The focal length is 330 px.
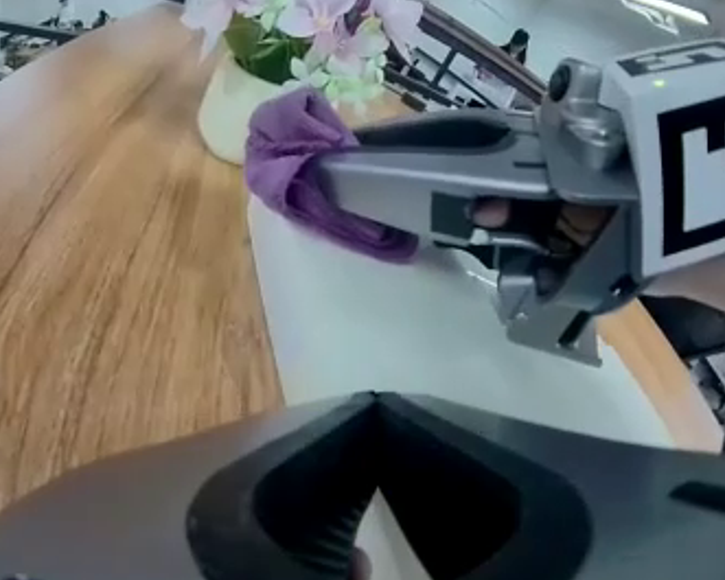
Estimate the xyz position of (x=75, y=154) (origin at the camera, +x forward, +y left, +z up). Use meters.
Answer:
(0.189, 0.216, 0.091)

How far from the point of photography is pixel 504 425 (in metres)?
0.09

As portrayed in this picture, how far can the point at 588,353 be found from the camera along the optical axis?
174 mm

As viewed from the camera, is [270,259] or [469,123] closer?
[469,123]

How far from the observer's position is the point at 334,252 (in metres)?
0.17

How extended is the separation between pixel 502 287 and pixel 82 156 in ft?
0.97

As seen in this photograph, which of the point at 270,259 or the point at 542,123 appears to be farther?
the point at 270,259

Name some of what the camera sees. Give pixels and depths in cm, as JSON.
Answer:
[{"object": "board", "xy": [375, 322], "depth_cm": 15.1}, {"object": "cloth", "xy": [303, 165], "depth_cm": 14.4}]

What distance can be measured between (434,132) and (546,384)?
0.473 feet

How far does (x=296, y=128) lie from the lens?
0.14 metres

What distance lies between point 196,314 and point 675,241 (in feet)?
0.72

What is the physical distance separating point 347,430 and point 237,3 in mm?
255

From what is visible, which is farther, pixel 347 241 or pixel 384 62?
pixel 384 62

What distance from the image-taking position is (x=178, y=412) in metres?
0.14

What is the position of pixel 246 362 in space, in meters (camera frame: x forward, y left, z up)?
(0.173, 0.061, -0.039)

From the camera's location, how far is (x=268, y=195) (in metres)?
0.15

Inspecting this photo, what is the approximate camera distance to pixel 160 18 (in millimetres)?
419

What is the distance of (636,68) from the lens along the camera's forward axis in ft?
0.26
